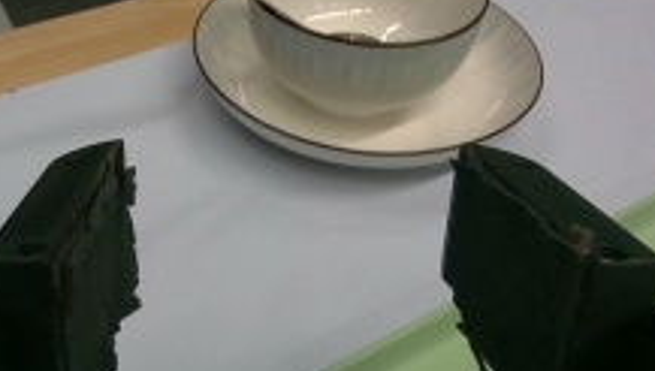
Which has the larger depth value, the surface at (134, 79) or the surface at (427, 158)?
The surface at (134, 79)

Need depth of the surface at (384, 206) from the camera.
31.2 centimetres

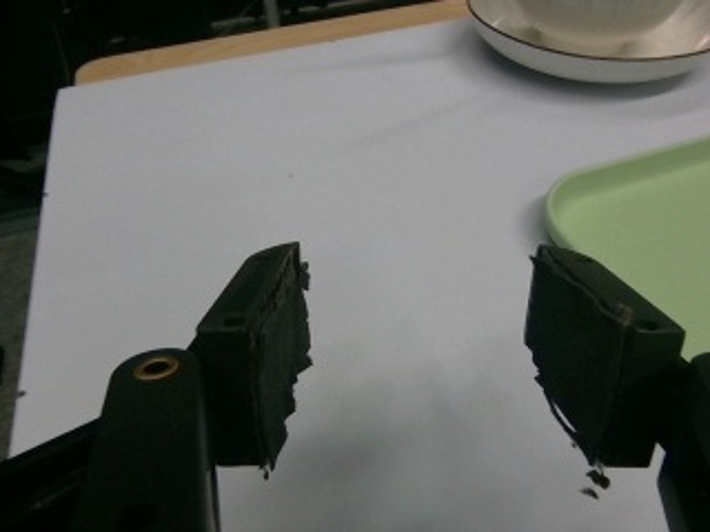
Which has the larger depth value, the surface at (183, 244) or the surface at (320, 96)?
The surface at (320, 96)

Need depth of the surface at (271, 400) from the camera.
8.1 centimetres

